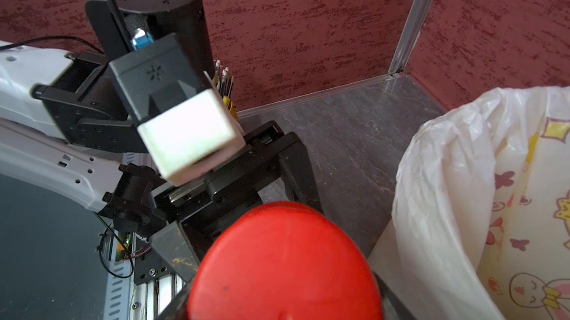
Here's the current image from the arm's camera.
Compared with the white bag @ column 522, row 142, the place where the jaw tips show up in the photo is lower.
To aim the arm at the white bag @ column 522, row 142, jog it 22.7 centimetres to the right and 0.5 centimetres up.
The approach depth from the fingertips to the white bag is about 13.8 centimetres.
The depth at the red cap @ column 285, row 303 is 6.9 centimetres.
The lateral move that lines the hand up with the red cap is 0.1 centimetres to the right.
